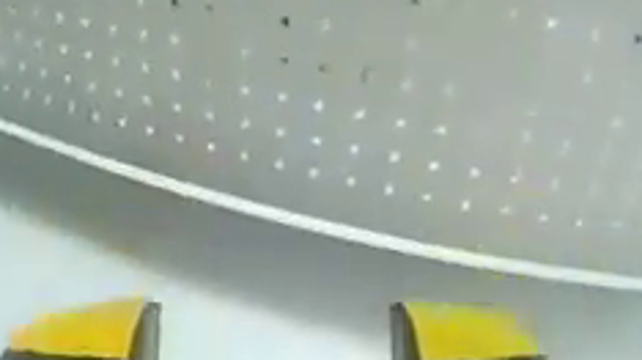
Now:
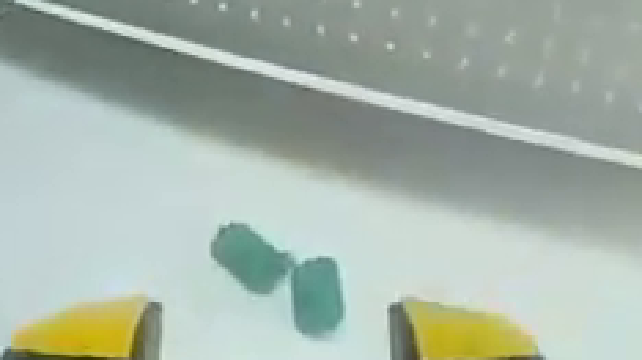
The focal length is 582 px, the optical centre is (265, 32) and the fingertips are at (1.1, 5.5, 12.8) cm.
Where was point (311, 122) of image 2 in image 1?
[269, 260]
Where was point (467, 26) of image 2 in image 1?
[431, 160]
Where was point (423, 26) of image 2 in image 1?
[385, 161]
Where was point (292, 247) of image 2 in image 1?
out of view
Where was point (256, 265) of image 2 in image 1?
out of view
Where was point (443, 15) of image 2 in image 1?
[405, 150]
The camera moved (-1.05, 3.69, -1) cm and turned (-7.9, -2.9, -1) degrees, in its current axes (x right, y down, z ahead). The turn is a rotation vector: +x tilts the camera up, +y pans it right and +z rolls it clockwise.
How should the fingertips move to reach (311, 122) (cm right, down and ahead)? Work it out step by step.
Match in image 1: (269, 260)
Lens distortion: too large to triangulate
Depth by eye ≈ 39.7 cm
Right of the camera = (x - centre x) × depth / focal length = (311 - 265) × 39.7 / 582 = 3.1 cm
Down from the camera = (y - centre y) × depth / focal length = (122 - 32) × 39.7 / 582 = 6.1 cm
Offset = (right, down, depth) - fingertips = (3.1, 6.1, 39.7) - (1.1, 5.5, 12.8) = (2.0, 0.6, 26.9) cm
Between the fingers? no
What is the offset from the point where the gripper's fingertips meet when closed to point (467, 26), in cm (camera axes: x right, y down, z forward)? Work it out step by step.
Match in image 1: (431, 160)
Lens distortion: too large to triangulate
Depth by eye ≈ 35.8 cm
Right of the camera ≈ 13.0 cm
Down from the camera ≈ -0.4 cm
Offset = (right, down, depth) - fingertips = (13.0, -0.4, 35.8) - (1.1, 5.5, 12.8) = (11.9, -5.9, 23.0) cm
Between the fingers? no
